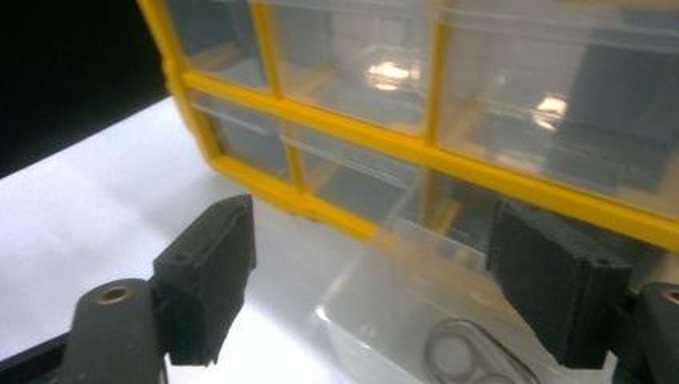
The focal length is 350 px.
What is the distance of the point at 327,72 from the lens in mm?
221

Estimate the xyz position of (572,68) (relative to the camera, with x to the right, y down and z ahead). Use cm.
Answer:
(9.2, -4.9, 13.5)

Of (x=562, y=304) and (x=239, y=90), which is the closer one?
(x=562, y=304)

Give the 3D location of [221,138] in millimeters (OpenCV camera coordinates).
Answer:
(-122, -56, 363)

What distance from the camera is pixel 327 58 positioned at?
215 mm

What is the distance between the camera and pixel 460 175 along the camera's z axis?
19.4cm

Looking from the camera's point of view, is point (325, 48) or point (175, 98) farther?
point (175, 98)

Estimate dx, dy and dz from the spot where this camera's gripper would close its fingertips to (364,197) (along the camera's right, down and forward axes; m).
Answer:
(0.011, -0.002, 0.164)

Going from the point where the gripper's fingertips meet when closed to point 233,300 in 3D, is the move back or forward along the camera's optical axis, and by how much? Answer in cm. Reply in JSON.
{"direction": "back", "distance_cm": 2.9}

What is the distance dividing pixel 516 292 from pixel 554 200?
10.0 centimetres

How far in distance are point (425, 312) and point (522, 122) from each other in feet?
0.500

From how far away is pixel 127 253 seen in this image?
1.059 ft

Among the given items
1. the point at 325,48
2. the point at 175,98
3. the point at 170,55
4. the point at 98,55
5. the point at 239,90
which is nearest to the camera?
the point at 325,48

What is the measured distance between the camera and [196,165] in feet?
1.355

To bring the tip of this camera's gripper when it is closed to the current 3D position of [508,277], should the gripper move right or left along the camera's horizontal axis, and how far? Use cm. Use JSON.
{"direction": "right", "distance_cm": 3.6}

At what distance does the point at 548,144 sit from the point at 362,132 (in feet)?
0.339

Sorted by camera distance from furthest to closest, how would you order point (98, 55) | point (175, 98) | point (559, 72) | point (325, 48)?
point (98, 55) → point (175, 98) → point (325, 48) → point (559, 72)

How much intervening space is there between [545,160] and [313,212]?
0.639 feet

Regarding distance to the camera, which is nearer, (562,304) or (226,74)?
(562,304)

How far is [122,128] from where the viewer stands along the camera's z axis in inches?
19.42

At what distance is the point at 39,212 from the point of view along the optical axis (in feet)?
1.243

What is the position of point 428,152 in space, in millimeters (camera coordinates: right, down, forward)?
(51, -22, 199)

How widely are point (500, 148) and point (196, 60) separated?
0.259 metres

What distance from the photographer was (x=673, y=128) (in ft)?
0.415

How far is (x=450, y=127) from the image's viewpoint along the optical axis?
0.185m

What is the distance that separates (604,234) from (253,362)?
0.223 meters

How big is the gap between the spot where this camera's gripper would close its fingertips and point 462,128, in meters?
0.097
